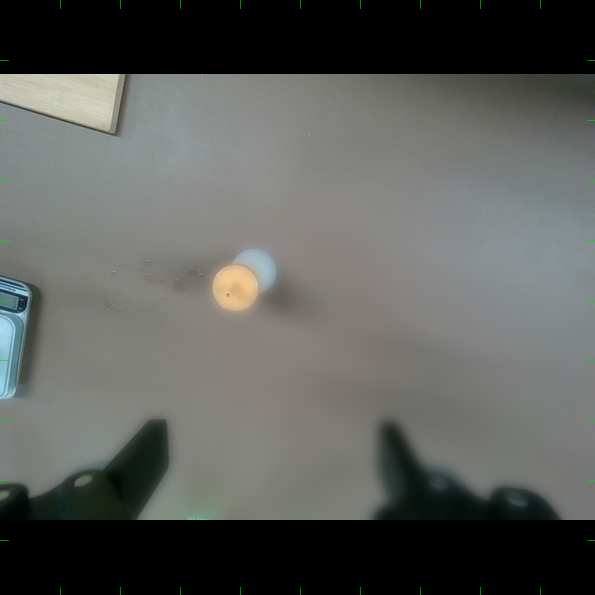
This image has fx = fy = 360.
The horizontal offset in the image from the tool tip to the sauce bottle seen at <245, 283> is 49 millimeters left.
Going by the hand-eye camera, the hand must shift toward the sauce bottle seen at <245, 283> up.
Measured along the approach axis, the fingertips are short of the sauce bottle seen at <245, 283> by 253 millimeters.
